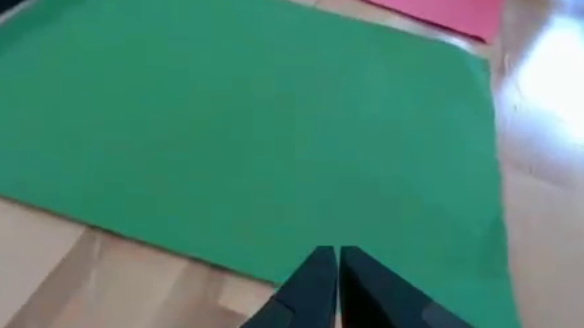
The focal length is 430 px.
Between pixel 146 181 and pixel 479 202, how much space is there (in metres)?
0.166

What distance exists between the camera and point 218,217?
19.2 cm

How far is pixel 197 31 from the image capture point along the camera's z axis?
29.1cm

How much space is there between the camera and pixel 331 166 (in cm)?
22.4

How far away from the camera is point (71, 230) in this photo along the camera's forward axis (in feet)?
0.580

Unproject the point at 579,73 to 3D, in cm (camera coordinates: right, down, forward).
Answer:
(22.3, -7.0, 33.2)

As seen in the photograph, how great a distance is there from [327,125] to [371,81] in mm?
58

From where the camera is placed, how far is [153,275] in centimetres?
16.8

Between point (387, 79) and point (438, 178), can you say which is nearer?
point (438, 178)

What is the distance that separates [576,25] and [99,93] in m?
0.403

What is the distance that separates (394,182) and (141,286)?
0.131m

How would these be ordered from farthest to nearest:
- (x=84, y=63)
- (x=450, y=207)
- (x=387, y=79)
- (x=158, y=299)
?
(x=387, y=79) → (x=84, y=63) → (x=450, y=207) → (x=158, y=299)

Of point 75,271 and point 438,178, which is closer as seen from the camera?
point 75,271

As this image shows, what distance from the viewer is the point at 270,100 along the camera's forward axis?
253mm

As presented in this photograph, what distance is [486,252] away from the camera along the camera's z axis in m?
0.199

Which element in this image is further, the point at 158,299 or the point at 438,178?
the point at 438,178

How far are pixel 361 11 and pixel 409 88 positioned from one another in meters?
0.098

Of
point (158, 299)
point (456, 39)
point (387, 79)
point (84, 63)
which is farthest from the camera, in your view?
point (456, 39)

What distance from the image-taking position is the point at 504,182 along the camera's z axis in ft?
0.768

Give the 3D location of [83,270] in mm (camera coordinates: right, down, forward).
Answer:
(-81, 41, 166)

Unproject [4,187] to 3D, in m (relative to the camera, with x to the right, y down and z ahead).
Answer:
(-0.124, 0.010, 0.186)

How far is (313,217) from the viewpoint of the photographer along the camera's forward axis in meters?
0.199

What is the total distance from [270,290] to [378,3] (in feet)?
0.892
